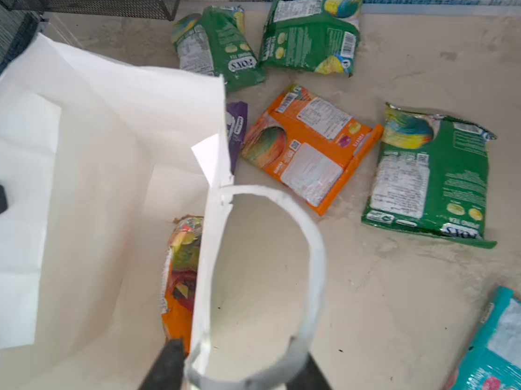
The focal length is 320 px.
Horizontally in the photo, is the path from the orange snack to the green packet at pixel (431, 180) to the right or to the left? Right.
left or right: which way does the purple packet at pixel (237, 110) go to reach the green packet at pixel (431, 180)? Right.
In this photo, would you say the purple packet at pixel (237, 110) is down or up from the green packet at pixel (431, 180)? Up.
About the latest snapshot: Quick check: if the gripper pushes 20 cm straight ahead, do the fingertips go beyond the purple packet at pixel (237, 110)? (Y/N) N.
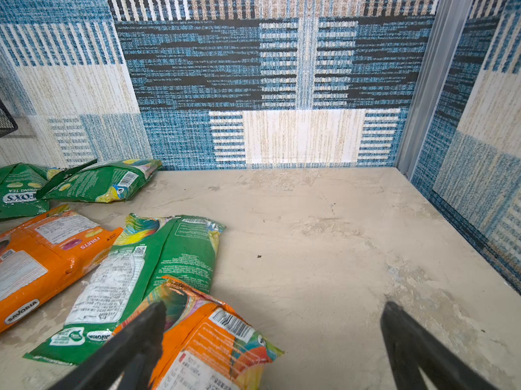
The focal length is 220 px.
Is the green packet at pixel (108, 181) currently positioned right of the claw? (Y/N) N.
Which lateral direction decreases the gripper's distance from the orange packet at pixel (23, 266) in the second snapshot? Left.
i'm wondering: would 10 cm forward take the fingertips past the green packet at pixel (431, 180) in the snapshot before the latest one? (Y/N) N.
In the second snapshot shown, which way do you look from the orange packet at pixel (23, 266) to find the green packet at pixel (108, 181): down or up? Up.
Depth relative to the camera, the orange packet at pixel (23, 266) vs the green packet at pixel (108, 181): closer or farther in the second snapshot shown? Closer.
